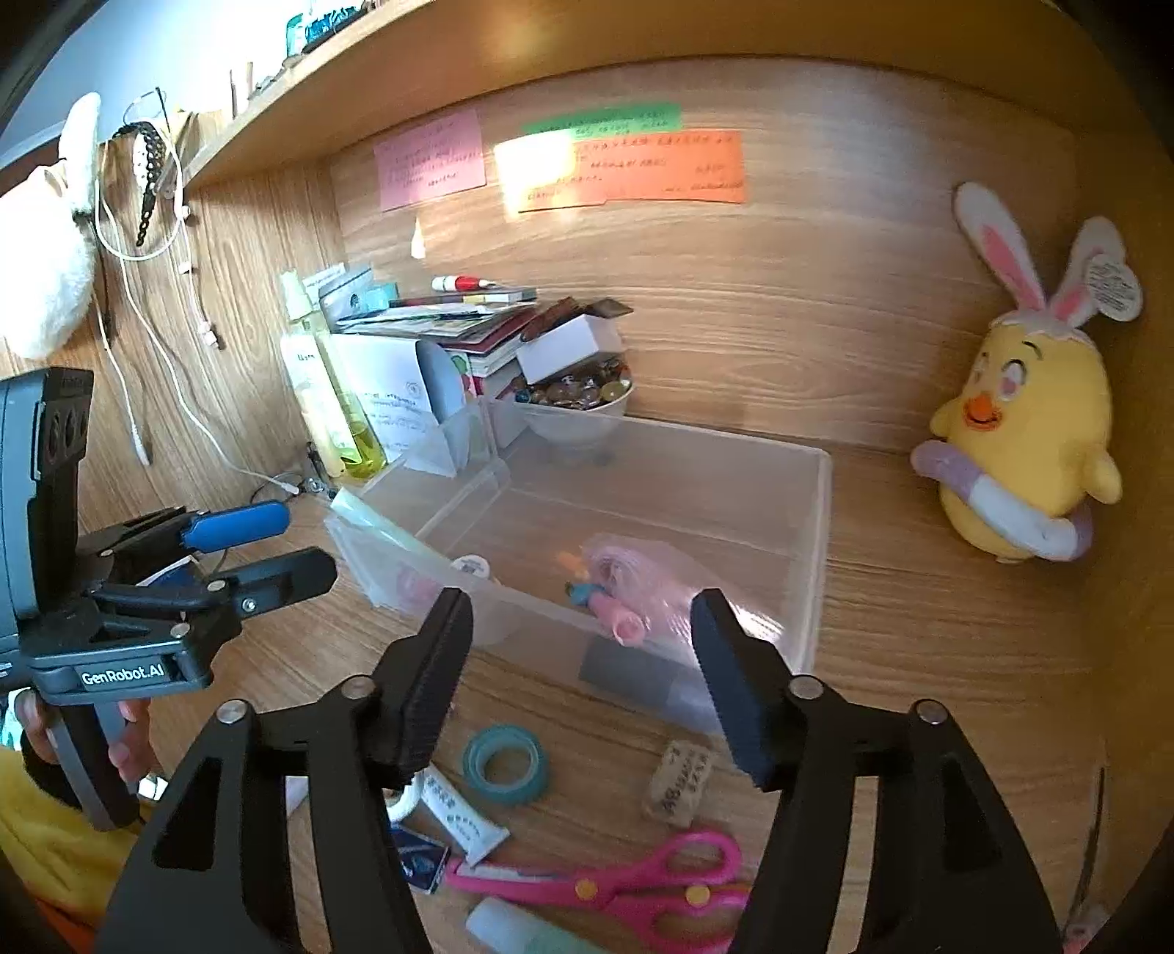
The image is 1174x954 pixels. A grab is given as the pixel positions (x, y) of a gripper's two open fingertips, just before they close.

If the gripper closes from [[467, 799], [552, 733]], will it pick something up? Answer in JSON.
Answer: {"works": false, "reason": "blocked"}

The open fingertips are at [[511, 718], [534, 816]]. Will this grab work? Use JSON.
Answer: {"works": false, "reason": "blocked"}

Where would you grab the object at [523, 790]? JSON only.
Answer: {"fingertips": [[464, 745], [561, 788]]}

